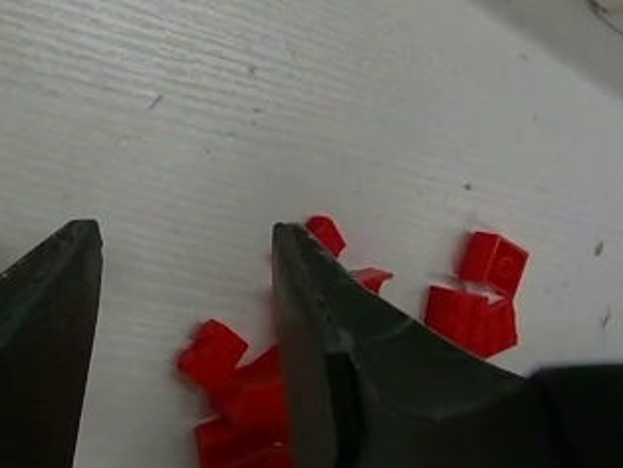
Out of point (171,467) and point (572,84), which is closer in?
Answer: point (171,467)
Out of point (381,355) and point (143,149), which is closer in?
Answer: point (381,355)
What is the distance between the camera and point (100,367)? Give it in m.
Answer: 0.187 m
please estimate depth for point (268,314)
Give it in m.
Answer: 0.213 m
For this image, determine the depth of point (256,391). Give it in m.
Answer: 0.198 m
